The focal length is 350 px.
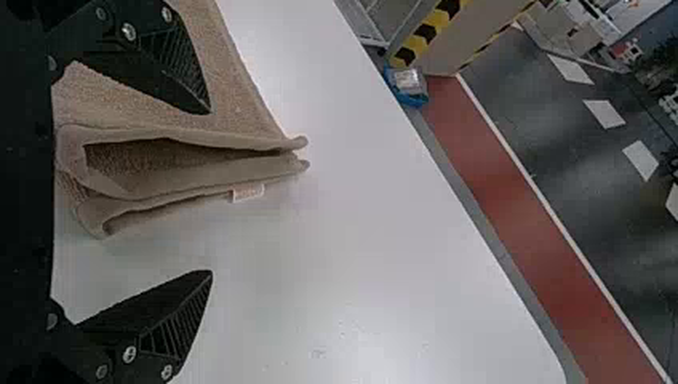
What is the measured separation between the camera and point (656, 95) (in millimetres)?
9887

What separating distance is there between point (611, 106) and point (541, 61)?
2.517m

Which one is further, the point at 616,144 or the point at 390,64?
the point at 616,144

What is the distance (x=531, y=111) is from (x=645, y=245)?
174.0cm

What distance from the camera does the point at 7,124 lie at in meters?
0.094

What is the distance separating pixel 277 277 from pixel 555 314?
86.65 inches

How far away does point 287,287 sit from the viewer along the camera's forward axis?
0.246 metres

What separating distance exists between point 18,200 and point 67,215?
12.1cm

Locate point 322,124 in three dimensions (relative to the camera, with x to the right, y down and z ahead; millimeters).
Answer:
(-22, -68, 354)

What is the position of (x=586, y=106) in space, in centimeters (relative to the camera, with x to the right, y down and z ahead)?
(368.0, -128.0, 523.4)

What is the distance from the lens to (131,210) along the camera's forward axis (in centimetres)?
21.3

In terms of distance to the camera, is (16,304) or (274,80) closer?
(16,304)

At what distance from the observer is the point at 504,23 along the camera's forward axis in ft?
7.941

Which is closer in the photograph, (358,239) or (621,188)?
(358,239)

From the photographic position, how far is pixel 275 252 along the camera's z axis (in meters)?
0.255

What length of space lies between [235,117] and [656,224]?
5332 mm

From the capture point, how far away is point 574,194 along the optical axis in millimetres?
3081

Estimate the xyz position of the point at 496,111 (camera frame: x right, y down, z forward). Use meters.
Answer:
(1.342, -0.699, 3.045)

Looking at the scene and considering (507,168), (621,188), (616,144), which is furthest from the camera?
(616,144)

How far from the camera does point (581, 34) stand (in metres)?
6.265

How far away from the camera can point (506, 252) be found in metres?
1.982

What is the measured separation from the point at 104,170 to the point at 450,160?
2.124m

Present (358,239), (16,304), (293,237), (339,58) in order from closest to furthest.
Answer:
1. (16,304)
2. (293,237)
3. (358,239)
4. (339,58)
